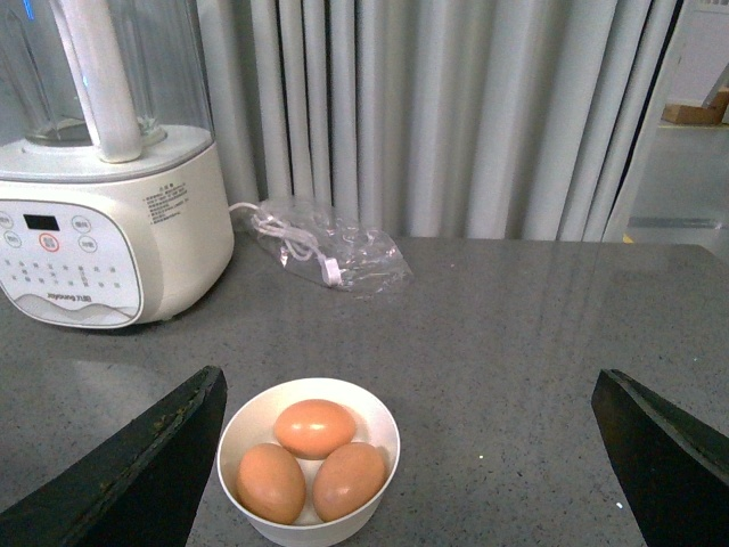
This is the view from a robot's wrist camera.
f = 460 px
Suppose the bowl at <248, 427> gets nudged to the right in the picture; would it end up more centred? yes
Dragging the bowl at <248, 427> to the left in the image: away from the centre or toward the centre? away from the centre
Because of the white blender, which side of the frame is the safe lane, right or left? right
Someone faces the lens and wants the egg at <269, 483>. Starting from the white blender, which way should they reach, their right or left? left
